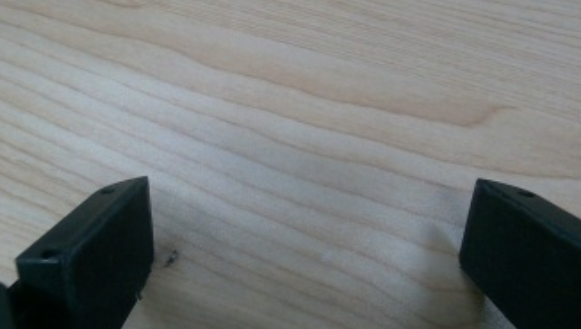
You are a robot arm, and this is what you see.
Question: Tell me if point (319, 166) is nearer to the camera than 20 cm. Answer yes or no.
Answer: yes

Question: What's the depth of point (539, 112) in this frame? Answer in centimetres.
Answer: about 12.9 cm

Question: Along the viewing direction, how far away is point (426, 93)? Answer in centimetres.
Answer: about 13.1 cm

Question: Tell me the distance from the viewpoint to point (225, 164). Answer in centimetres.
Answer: about 11.6 cm

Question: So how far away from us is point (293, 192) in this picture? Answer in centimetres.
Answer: about 11.3 cm

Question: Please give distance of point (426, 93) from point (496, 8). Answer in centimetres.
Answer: about 5.2 cm

